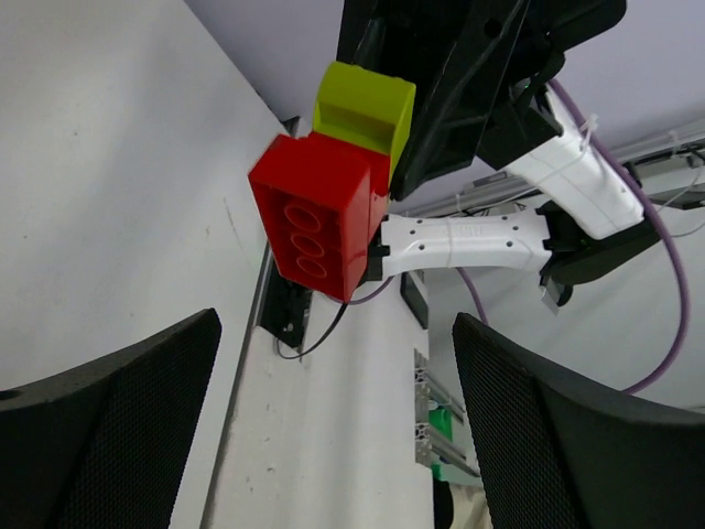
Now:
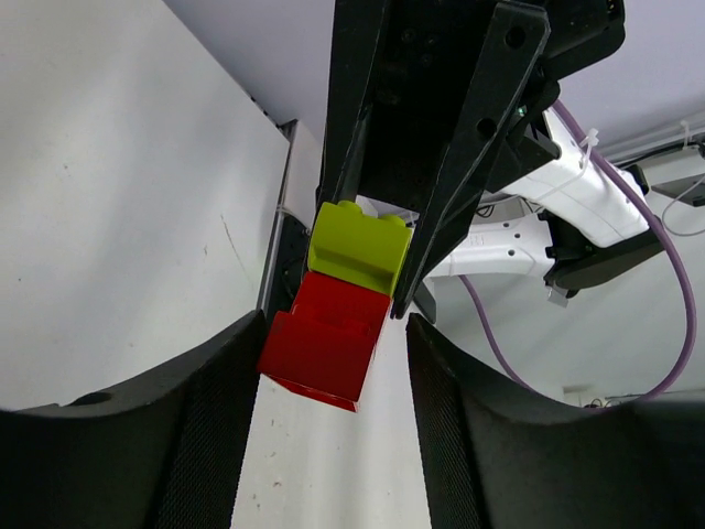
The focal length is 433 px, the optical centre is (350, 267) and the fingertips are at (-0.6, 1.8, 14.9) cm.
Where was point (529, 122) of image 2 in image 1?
[533, 94]
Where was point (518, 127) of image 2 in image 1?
[523, 97]
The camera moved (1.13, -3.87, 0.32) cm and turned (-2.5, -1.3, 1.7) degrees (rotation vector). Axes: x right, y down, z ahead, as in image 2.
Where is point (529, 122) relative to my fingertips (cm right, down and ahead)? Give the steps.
Same point in image 1: (533, 94)
Lens distortion: small
With the camera's turn undone = (533, 94) rotated by (2.5, 1.3, -1.7) degrees = (543, 64)
Parallax in y = 64 - 122 = -58 px
Pixels from centre = 64 - 267 = -203 px
Depth = (focal length * move down - pixels from centre * move ahead) / parallax = (433 * (-3.87) - (-203) * 0.32) / (-58) = (-1675.71 - (-64.96)) / (-58) = -1610.75 / (-58) = 27.8 cm
Right of the camera = (x - centre x) * depth / focal length = (529 - 350) * 27.8 / 433 = 11.5 cm
Down from the camera = (y - centre y) * depth / focal length = (122 - 267) * 27.8 / 433 = -9.3 cm
From the fingertips = (right, down, depth) - fingertips = (11.5, -9.3, 27.8) - (-0.6, 1.8, 14.9) = (12.1, -11.1, 12.9) cm
If I closed now, would that point be between the fingertips? no
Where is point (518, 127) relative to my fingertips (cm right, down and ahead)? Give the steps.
Same point in image 1: (523, 97)
Lens distortion: small
With the camera's turn undone = (523, 97) rotated by (2.5, 1.3, -1.7) degrees = (532, 68)
Parallax in y = 68 - 127 = -59 px
Pixels from centre = 68 - 267 = -199 px
Depth = (focal length * move down - pixels from centre * move ahead) / parallax = (433 * (-3.87) - (-199) * 0.32) / (-59) = (-1675.71 - (-63.68)) / (-59) = -1612.03 / (-59) = 27.3 cm
Right of the camera = (x - centre x) * depth / focal length = (518 - 350) * 27.3 / 433 = 10.6 cm
Down from the camera = (y - centre y) * depth / focal length = (127 - 267) * 27.3 / 433 = -8.8 cm
From the fingertips = (right, down, depth) - fingertips = (10.6, -8.8, 27.3) - (-0.6, 1.8, 14.9) = (11.2, -10.6, 12.4) cm
If I closed now, would that point be between the fingertips? no
